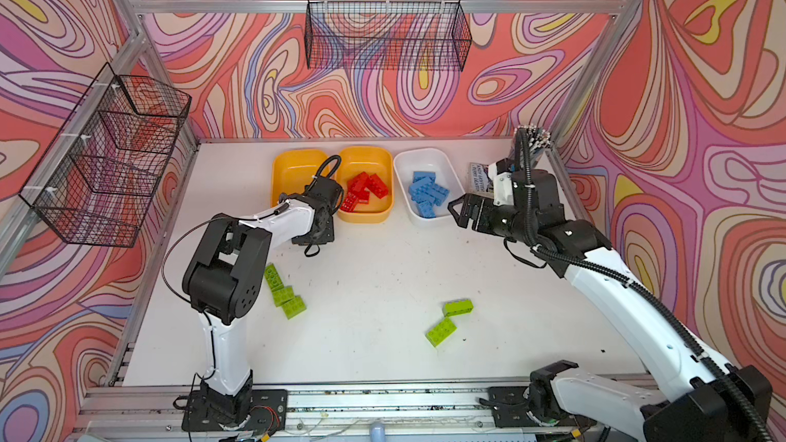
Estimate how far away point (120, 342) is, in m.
0.880
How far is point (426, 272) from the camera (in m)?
0.944
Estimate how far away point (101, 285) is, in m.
0.827
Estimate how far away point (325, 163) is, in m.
0.857
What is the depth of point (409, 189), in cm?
104.6
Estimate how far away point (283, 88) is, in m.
1.149
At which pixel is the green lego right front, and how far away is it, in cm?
(440, 333), 83.3 cm
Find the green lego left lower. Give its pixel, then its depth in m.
(295, 307), 0.868 m
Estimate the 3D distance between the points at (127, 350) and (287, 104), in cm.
76.3
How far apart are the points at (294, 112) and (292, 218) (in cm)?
62.8
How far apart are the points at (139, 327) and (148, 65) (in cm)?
67.3
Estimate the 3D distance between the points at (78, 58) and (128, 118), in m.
0.152
